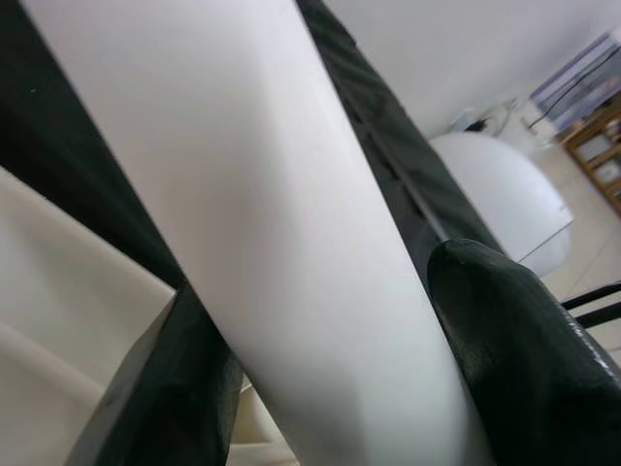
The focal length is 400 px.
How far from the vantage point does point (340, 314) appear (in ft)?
0.187

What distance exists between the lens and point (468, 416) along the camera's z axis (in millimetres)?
64

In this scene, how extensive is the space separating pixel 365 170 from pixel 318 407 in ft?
0.121

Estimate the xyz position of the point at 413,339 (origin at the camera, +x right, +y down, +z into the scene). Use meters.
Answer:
(0.016, 0.017, 0.061)

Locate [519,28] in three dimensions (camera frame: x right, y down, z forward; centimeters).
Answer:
(48.3, -47.7, 92.0)

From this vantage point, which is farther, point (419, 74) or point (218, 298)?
point (419, 74)

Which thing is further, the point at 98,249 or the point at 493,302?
the point at 98,249

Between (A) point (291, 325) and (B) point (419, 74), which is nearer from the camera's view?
(A) point (291, 325)

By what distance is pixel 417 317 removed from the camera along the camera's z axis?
0.062m

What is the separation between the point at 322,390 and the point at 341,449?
0.035 ft

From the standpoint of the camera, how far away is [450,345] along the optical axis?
74 millimetres

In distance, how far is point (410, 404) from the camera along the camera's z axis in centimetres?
6.0

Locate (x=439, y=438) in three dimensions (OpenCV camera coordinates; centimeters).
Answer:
(2.0, 3.2, 6.2)

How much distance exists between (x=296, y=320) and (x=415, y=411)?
24 mm

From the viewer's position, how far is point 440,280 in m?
0.085

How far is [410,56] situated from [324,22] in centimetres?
30.3

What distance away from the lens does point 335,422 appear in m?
0.060

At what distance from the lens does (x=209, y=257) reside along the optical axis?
57mm

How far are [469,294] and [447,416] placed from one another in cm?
2.1

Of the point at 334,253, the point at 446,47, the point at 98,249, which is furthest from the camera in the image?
the point at 446,47

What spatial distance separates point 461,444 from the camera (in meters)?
0.063

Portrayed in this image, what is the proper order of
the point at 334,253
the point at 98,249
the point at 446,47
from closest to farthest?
the point at 334,253 < the point at 98,249 < the point at 446,47

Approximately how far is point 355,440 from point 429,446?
0.012 m
